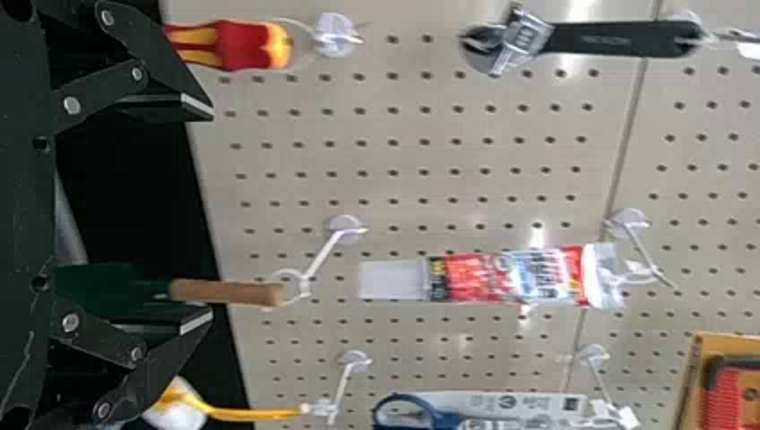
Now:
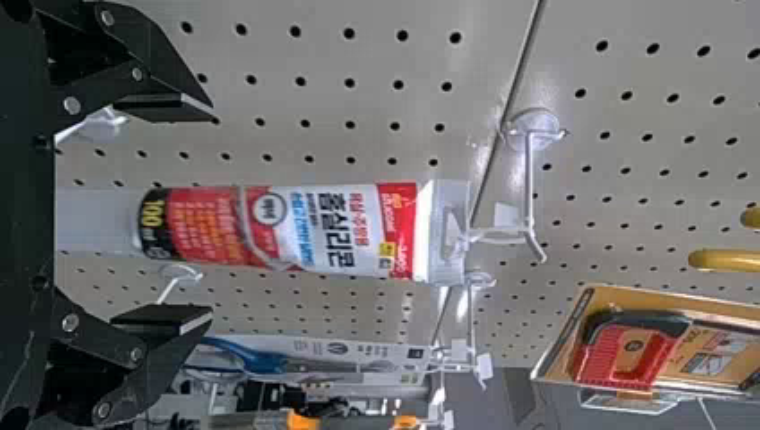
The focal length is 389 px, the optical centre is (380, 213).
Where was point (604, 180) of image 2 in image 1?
[681, 255]
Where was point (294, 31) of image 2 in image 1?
[483, 171]
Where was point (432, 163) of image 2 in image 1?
hidden
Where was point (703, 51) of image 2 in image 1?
[722, 167]
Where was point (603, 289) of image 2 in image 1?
[710, 337]
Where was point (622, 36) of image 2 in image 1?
[672, 162]
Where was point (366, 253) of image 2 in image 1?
[562, 288]
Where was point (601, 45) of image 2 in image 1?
[660, 168]
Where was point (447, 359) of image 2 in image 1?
[592, 416]
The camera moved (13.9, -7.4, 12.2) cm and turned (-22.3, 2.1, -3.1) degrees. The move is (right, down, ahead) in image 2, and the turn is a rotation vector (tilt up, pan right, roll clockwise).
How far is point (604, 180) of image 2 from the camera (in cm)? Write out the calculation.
In image 1: (681, 255)
Lens distortion: small
With the camera's turn undone = (681, 255) rotated by (22.3, -2.1, 3.1) degrees = (668, 118)
Shift in x = 668 - 604 = 64 px
Pixels from centre = 668 - 380 = 288 px
Depth = (focal length * move right - pixels from centre * move ahead) / shift = (389 * 13.9 - 288 * 12.2) / 64 = (5407.1 - 3513.6) / 64 = 1893.5 / 64 = 29.6 cm
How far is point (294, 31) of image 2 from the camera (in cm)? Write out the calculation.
In image 1: (483, 171)
Lens distortion: small
With the camera's turn undone = (483, 171) rotated by (22.3, -2.1, 3.1) degrees = (487, 10)
Shift in x = 487 - 294 = 193 px
Pixels from centre = 487 - 380 = 107 px
Depth = (focal length * move right - pixels from centre * move ahead) / shift = (389 * 13.9 - 107 * 12.2) / 193 = (5407.1 - 1305.4) / 193 = 4101.7 / 193 = 21.3 cm
